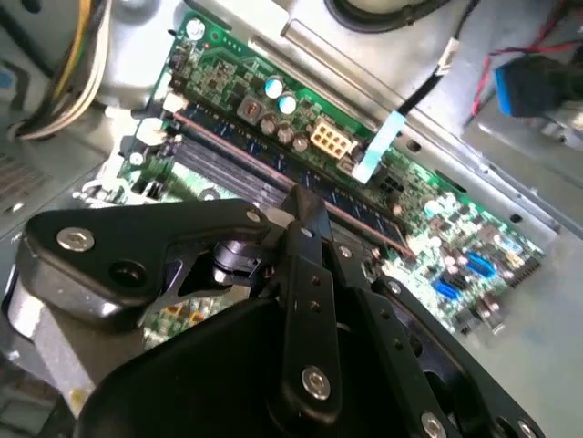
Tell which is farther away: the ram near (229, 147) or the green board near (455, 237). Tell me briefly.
The green board, I'd say.
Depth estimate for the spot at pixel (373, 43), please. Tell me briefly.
Estimated at 0.177 m.
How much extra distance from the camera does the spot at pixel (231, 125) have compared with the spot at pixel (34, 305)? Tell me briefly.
By about 0.104 m.
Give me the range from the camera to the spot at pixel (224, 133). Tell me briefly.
Its depth is about 0.162 m.
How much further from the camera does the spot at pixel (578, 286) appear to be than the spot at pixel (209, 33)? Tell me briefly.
About 0.036 m.
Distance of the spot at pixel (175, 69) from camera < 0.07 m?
No.
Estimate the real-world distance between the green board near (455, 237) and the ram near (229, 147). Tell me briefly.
I get 0.145 m.
